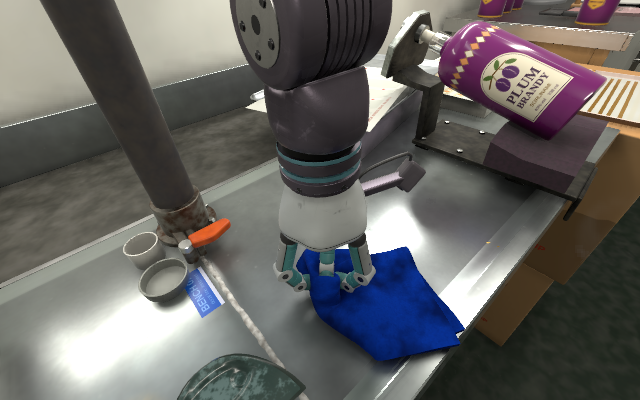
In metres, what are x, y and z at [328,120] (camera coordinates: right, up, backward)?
(0.005, 0.043, -0.156)

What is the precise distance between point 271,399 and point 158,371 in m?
0.136

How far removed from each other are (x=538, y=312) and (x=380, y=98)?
1093mm

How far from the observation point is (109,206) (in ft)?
1.395

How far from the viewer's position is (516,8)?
1121 millimetres

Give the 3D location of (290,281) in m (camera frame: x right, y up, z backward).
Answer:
(-0.027, -0.075, -0.266)

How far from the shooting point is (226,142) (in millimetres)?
560

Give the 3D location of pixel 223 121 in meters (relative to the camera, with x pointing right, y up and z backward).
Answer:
(-0.213, 0.173, -0.636)

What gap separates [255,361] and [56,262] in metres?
0.321

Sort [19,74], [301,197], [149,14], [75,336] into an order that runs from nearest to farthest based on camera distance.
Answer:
[301,197] < [75,336] < [19,74] < [149,14]

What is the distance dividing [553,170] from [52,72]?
74.9cm

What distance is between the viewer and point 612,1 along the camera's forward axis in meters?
0.807

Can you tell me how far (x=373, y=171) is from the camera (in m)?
0.460

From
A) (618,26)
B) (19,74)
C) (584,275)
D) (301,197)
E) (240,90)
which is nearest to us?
(301,197)

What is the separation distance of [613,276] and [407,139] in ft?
4.182

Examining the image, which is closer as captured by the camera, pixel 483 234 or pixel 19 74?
pixel 483 234

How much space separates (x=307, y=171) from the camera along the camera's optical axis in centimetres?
18.2

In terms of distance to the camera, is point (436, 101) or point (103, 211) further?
point (436, 101)

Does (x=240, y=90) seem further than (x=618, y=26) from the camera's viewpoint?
No

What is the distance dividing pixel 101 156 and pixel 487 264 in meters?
0.653

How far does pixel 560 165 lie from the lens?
332 mm

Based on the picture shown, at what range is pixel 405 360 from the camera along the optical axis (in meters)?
0.239

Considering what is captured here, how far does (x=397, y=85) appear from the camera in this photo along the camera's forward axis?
52.2 centimetres
